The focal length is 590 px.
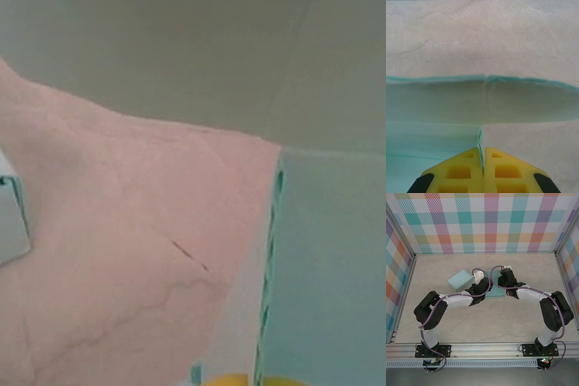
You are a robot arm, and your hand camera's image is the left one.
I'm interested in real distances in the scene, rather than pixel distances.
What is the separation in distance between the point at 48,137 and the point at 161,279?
78mm

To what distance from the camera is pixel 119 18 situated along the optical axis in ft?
0.233

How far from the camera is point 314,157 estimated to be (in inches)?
3.50

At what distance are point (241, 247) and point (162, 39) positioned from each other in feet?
0.532

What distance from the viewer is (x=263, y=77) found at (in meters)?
0.077

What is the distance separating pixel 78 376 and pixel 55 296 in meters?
0.030

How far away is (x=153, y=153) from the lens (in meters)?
0.249

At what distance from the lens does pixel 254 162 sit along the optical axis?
251 millimetres

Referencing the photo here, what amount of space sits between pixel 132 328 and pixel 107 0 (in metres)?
0.155

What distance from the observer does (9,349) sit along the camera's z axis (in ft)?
0.658

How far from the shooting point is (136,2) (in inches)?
2.71

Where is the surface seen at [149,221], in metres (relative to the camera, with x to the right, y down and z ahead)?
(-0.016, 0.011, 0.231)

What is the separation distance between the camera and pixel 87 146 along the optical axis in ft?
0.811

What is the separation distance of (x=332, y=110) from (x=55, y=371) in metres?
0.151

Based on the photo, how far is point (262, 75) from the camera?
7.6 centimetres

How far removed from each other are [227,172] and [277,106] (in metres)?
0.167

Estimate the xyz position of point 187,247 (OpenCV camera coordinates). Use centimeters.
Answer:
(-0.2, 2.1, 22.7)

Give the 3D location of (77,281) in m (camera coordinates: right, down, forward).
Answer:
(-0.041, 0.032, 0.215)
